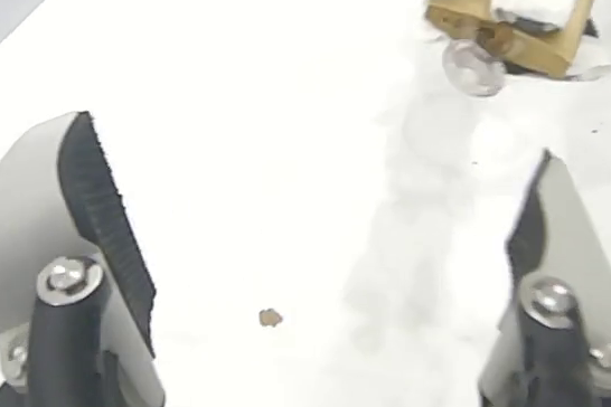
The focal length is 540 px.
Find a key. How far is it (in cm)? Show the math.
Position in the image: (470, 65)
Edge pixels: (445, 49), (499, 91)
Size in the image = sqrt((499 - 445)^2 + (91 - 49)^2) = 68 px
True size ≈ 2.0 cm
Distance from the camera = focal length * true size / size in the image = 540 * 2.0 / 68 = 15.9 cm
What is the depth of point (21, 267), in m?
0.087
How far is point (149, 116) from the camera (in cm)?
42.9
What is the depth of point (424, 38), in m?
0.469
